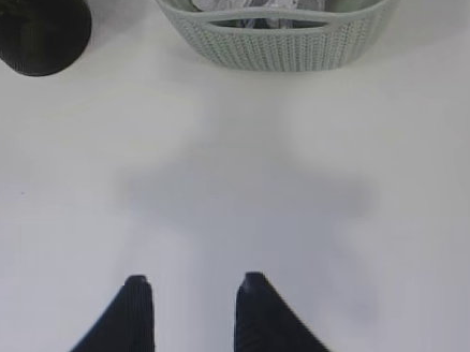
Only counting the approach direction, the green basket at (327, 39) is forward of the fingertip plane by 8.1 in.
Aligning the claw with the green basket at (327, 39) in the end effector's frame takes 3.2 in to the right and 0.8 in up.
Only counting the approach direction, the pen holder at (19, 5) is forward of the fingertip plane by 10.2 in.
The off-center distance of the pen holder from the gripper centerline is 4.1 in to the left.
